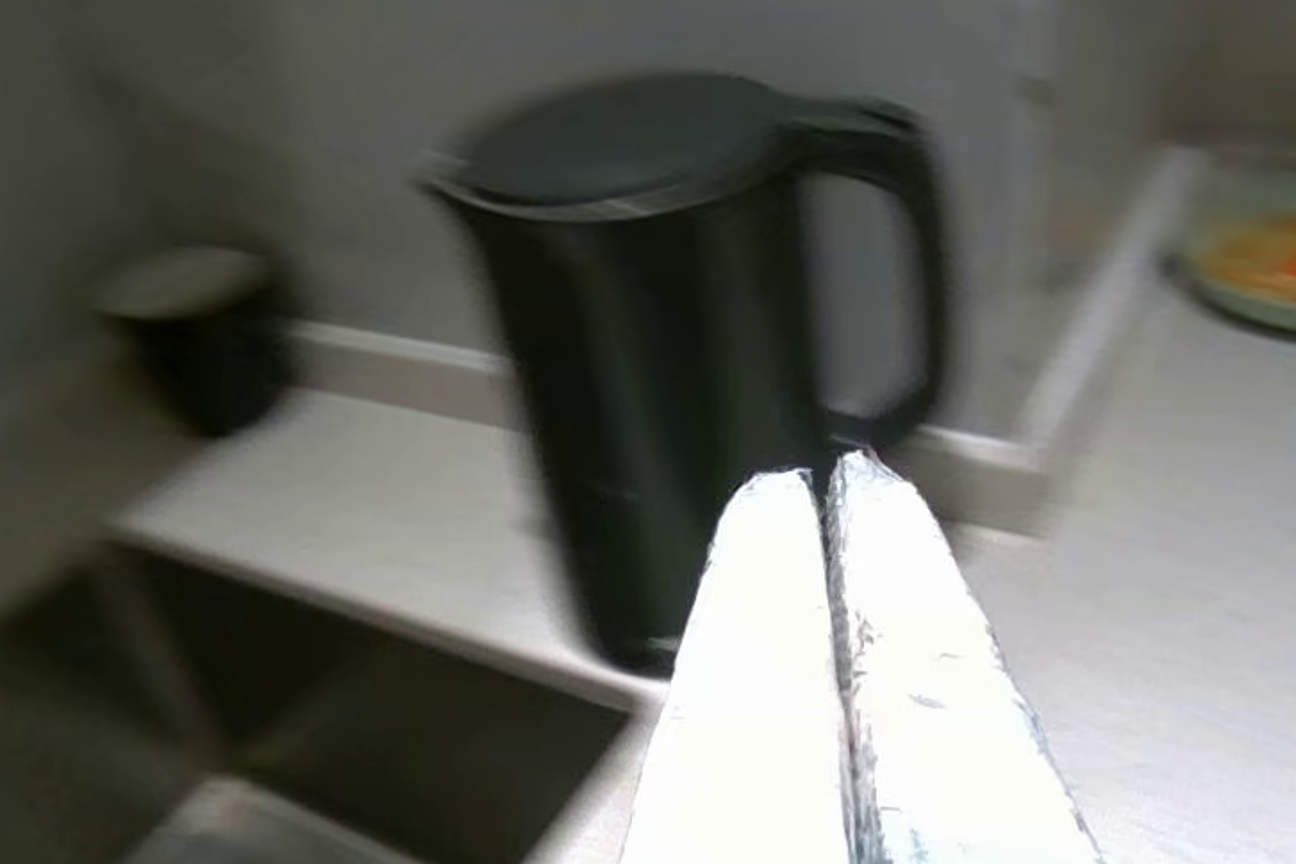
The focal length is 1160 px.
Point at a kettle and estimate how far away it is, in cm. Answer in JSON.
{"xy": [622, 191], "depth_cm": 39.2}
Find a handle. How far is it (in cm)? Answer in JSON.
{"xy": [861, 134], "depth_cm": 42.1}
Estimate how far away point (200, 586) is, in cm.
66.9
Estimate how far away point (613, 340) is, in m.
0.428
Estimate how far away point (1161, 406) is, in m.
0.655
